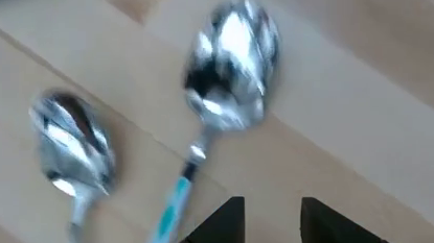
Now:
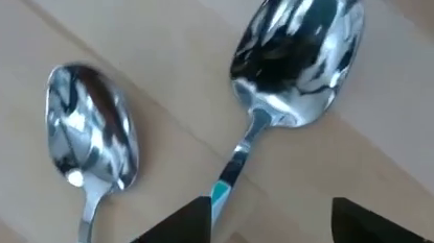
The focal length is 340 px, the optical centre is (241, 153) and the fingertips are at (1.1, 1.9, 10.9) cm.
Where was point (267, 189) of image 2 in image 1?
[225, 184]
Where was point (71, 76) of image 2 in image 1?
[52, 101]
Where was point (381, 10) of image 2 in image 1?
[301, 30]
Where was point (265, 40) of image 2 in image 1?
[205, 61]
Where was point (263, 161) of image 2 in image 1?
[218, 159]
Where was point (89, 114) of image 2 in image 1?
[71, 132]
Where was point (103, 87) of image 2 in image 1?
[80, 108]
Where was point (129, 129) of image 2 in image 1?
[106, 142]
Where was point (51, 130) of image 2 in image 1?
[40, 147]
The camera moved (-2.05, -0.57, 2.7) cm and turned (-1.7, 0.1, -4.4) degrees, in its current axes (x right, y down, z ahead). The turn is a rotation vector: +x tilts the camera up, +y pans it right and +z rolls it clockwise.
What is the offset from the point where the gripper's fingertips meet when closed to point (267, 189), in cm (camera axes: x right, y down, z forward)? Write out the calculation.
Match in image 1: (225, 184)
Lens distortion: small
Without the rotation = (225, 184) rotated by (1.7, -0.1, 4.4) degrees = (223, 173)
Shift in x = 223 − 267 = -44 px
Pixels from centre = 223 − 241 = -18 px
Depth = (focal length × move right − pixels from centre × move ahead) / shift = (340 × (-2.05) − (-18) × 2.7) / (-44) = (-697 − (-48.6)) / (-44) = -648.4 / (-44) = 14.7 cm
Right of the camera = (x − centre x) × depth / focal length = (267 − 241) × 14.7 / 340 = 1.1 cm
Down from the camera = (y − centre y) × depth / focal length = (189 − 153) × 14.7 / 340 = 1.6 cm
Offset = (right, down, depth) − fingertips = (1.1, 1.6, 14.7) − (1.1, 1.9, 10.9) = (0.0, -0.3, 3.8) cm
Would the fingertips close on that exact spot? no
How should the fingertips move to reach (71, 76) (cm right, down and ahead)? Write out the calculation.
Match in image 1: (52, 101)
Lens distortion: small
Without the rotation = (52, 101) rotated by (1.7, -0.1, 4.4) degrees = (55, 76)
Shift in x = 55 − 71 = -16 px
Pixels from centre = 55 − 241 = -186 px
Depth = (focal length × move right − pixels from centre × move ahead) / shift = (340 × (-2.05) − (-186) × 2.7) / (-16) = (-697 − (-502.2)) / (-16) = -194.8 / (-16) = 12.2 cm
Right of the camera = (x − centre x) × depth / focal length = (71 − 241) × 12.2 / 340 = -6.1 cm
Down from the camera = (y − centre y) × depth / focal length = (76 − 153) × 12.2 / 340 = -2.8 cm
Offset = (right, down, depth) − fingertips = (-6.1, -2.8, 12.2) − (1.1, 1.9, 10.9) = (-7.2, -4.7, 1.3) cm
Would the fingertips close on that exact spot? no
